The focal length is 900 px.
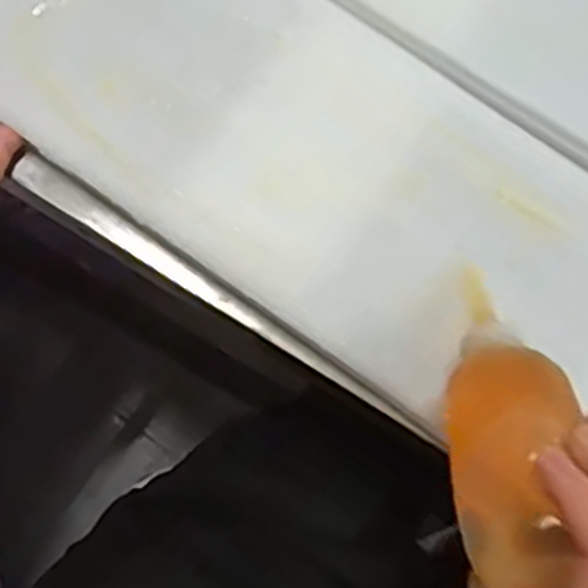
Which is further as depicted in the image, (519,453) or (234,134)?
(234,134)

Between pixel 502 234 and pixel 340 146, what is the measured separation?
98 millimetres

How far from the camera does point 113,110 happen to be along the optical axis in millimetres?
464

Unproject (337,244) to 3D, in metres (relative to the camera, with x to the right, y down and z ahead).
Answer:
(0.023, -0.026, 0.481)

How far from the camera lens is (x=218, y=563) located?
1.675 feet

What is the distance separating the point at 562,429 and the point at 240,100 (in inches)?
9.23

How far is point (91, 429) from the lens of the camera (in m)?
1.17

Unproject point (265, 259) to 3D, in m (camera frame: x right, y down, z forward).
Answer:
(-0.015, -0.018, 0.473)

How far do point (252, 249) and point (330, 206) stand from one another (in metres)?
0.05

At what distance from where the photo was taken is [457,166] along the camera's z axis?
49.2cm

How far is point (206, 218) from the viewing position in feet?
1.52

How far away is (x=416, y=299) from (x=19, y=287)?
2.585 feet

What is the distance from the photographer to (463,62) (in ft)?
1.63

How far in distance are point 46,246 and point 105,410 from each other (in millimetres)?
231

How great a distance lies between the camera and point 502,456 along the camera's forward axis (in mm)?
372

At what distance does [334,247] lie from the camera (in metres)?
0.48

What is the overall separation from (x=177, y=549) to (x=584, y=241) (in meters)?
0.28

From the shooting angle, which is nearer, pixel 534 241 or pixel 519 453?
pixel 519 453

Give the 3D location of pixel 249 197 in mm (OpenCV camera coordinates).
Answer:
(-24, -51, 471)

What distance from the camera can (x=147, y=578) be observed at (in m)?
0.49

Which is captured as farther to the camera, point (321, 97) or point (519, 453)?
point (321, 97)
